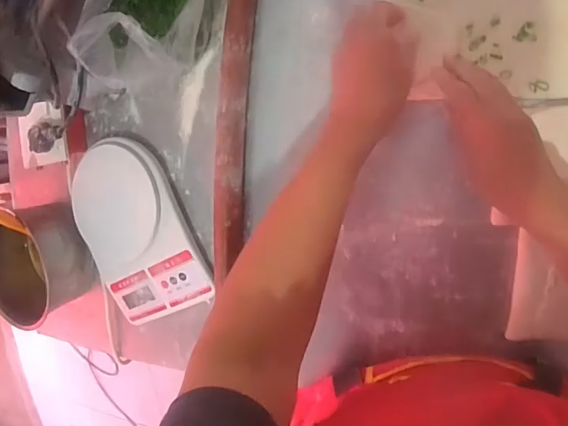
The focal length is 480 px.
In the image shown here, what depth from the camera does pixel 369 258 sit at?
19.75 inches

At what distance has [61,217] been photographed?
0.579 m

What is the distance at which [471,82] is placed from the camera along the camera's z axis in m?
0.366

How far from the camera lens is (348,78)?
0.368 metres

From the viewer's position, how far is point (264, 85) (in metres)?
0.510

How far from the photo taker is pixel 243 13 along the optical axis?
0.472 meters

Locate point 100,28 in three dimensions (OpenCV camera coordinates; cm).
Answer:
(-18.0, -16.0, 40.5)

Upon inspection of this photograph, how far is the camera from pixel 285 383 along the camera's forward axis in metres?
0.344

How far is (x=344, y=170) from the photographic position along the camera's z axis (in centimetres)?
35.7

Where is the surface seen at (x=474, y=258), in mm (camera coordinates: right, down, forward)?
(195, 51, 474)

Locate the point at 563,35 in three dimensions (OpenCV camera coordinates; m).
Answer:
(0.272, -0.174, 0.396)

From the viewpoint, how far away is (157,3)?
1.656ft
